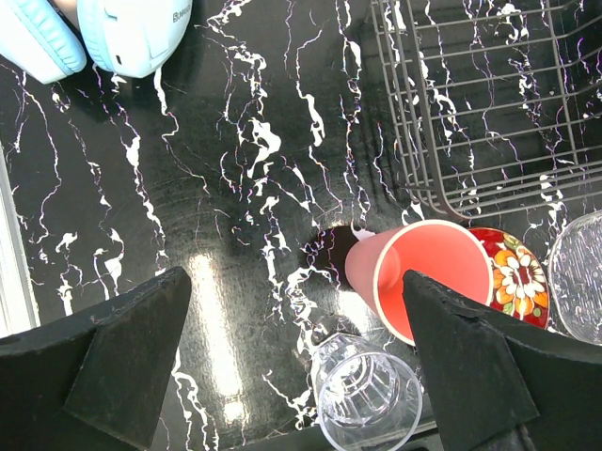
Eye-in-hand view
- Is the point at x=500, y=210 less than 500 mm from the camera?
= Yep
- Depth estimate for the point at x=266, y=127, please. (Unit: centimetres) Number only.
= 36.1
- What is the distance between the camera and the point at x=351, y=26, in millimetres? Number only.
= 374
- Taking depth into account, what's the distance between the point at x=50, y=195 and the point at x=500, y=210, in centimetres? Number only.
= 45.0
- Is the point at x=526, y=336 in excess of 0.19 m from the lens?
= Nope
